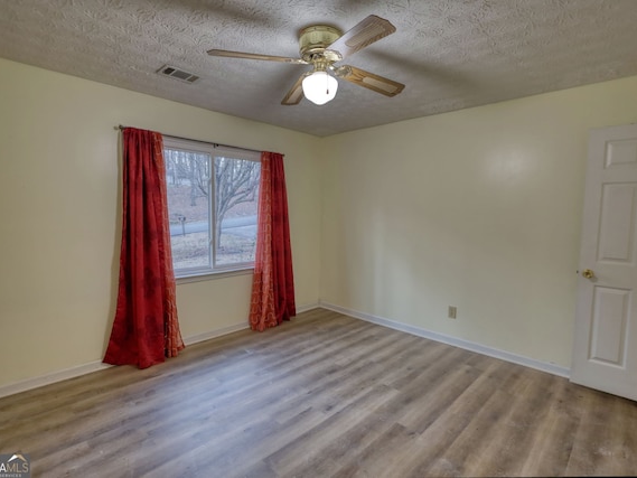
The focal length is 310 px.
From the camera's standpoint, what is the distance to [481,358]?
3053mm

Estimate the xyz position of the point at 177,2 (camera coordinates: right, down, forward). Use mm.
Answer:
(-733, -1227, 1616)

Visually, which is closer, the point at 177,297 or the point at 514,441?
the point at 514,441

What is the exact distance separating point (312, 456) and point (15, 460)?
5.33 feet

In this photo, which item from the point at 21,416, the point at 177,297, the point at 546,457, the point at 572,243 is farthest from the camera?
the point at 177,297

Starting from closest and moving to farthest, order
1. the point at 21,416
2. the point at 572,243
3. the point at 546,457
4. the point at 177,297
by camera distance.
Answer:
1. the point at 546,457
2. the point at 21,416
3. the point at 572,243
4. the point at 177,297

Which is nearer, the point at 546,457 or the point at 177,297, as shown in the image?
the point at 546,457

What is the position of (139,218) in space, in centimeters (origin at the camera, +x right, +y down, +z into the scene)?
(-159, -18, 276)

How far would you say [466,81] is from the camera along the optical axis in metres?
2.55

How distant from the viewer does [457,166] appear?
3.28m

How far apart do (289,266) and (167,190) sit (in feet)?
5.58

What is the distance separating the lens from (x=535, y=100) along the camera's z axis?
2778mm

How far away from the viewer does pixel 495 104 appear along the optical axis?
3013mm

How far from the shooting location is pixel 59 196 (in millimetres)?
2506

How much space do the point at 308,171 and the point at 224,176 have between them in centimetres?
129

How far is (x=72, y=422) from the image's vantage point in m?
2.03

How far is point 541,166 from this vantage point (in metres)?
2.78

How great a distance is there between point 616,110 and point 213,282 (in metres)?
3.96

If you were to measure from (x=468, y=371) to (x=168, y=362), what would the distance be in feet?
8.99

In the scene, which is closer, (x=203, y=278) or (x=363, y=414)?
(x=363, y=414)

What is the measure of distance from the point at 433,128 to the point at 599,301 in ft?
7.14

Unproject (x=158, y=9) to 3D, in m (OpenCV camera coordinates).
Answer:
(-0.86, -1.24, 1.68)

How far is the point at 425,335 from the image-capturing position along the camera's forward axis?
140 inches
